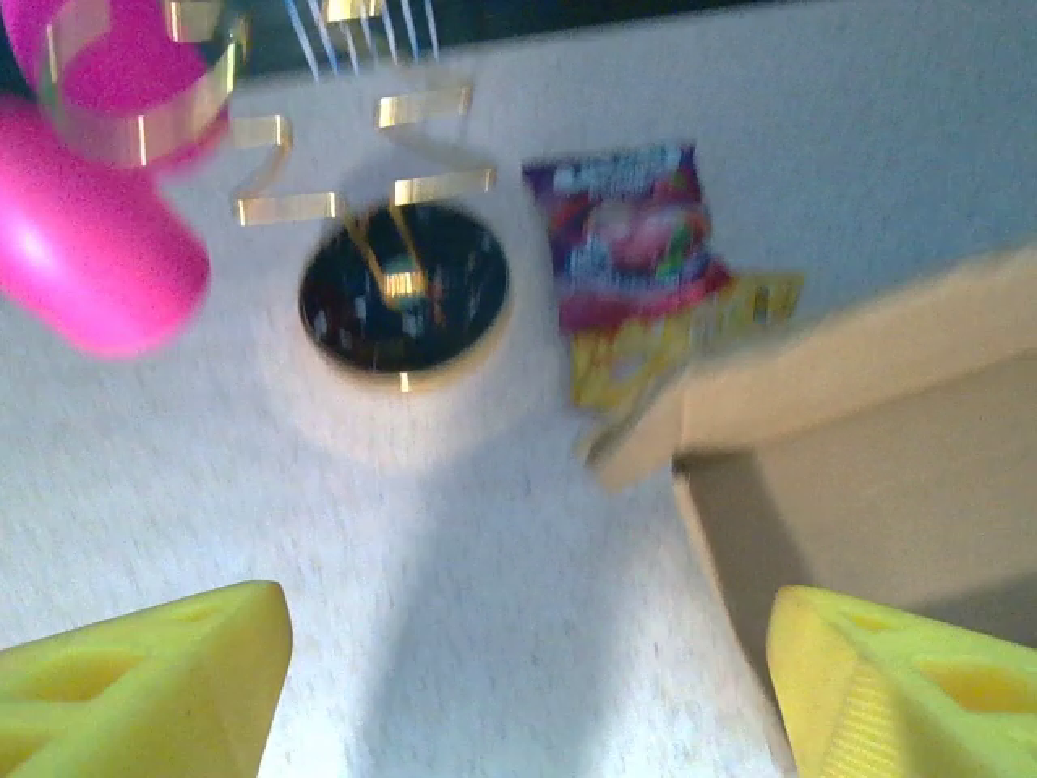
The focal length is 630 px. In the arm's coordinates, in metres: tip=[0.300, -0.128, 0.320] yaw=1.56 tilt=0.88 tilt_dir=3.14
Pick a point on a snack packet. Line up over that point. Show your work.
Snack packet: at (640, 243)
Going straight down, the gripper lands at: (534, 649)
Gap right in the image ≈ 0.074 m
Gap up in the image ≈ 0.259 m
Image right, in the arm's axes = (cos(yaw), sin(yaw)) = (cos(1.56), sin(1.56)) = (0.011, 1.000)
Image up, in the arm's axes = (-sin(yaw), cos(yaw)) = (-1.000, 0.011)
Move = gap right · image right + gap up · image up = 0.074 · (0.011, 1.000) + 0.259 · (-1.000, 0.011) = (-0.258, 0.077) m
New position = tip + move = (0.300, -0.128) + (-0.258, 0.077) = (0.042, -0.051) m
Distance to move = √((-0.258)² + 0.077²) = 0.269 m
Lined up to begin with (within 0.02 m)? 0.269 ≥ 0.02, so no
